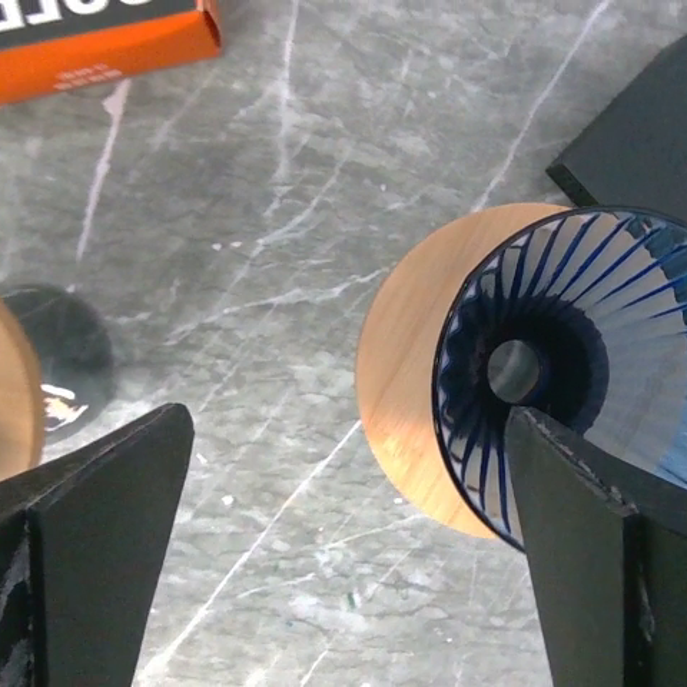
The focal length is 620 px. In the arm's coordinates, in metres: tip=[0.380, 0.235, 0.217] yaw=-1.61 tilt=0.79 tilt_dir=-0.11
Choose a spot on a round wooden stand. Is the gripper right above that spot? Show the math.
Round wooden stand: at (401, 328)
Where the gripper would land: (339, 342)
Error right in the picture: about 0.019 m
Error up in the picture: about 0.018 m
Picture right, in the arm's axes = (cos(yaw), sin(yaw)) = (cos(-1.61), sin(-1.61)) = (-0.039, -0.999)
Picture up, in the arm's axes = (-sin(yaw), cos(yaw)) = (0.999, -0.039)
Move = error right * picture right + error up * picture up = 0.019 * (-0.039, -0.999) + 0.018 * (0.999, -0.039) = (0.017, -0.020) m
Goal = tip + move = (0.380, 0.235) + (0.017, -0.020) = (0.397, 0.215) m
Distance to move = sqrt(0.017^2 + (-0.020)^2) = 0.026 m
Lined up (within 0.02 m)? 0.026 >= 0.02, so no
